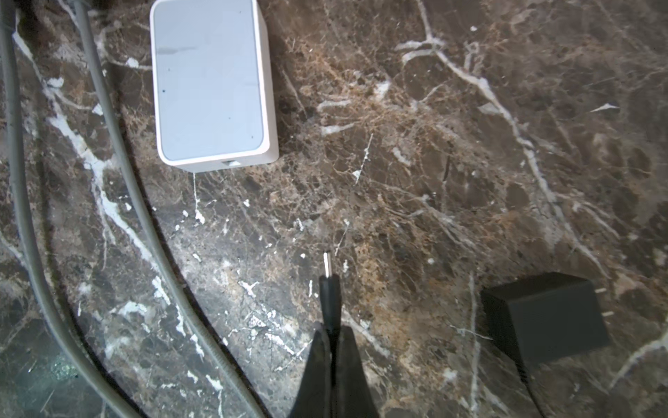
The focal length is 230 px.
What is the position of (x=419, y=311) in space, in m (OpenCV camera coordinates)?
(0.056, 0.065, 0.154)

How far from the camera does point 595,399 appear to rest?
14.9 cm

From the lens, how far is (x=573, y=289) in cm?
13.1

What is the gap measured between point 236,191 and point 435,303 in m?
0.15

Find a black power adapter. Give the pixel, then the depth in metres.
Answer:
(545, 318), 0.131 metres

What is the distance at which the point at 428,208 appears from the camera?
0.16 metres

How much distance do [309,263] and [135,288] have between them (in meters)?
0.12

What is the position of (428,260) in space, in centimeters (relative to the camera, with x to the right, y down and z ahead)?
(6.3, 3.3, 15.6)

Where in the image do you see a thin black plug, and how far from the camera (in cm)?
(329, 289), 9.2 cm

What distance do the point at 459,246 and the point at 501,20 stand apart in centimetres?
15.2

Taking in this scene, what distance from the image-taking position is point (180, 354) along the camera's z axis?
157mm

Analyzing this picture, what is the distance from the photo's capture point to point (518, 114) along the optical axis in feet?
0.53

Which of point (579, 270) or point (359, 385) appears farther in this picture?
point (579, 270)

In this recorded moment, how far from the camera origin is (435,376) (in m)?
0.15

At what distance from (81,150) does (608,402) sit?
1.279 feet

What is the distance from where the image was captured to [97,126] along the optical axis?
0.17 m

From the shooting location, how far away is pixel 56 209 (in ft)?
0.55

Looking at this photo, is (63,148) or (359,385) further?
(63,148)

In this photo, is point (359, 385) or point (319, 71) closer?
point (359, 385)
